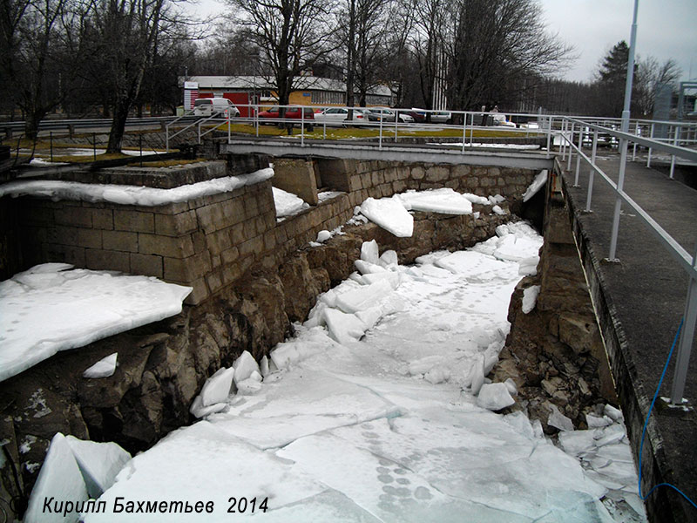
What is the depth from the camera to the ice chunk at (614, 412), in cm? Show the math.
Opposite edges: (603, 408), (623, 418)
Actual size parallel to the image plane ≈ 33.7 cm
Size in the image = √((623 − 603)² + (418 − 408)²) = 22 px
Focal length ≈ 580 px
Distance = focal length × actual size ÷ size in the image = 580 × 33.7 ÷ 22 = 888.5 cm
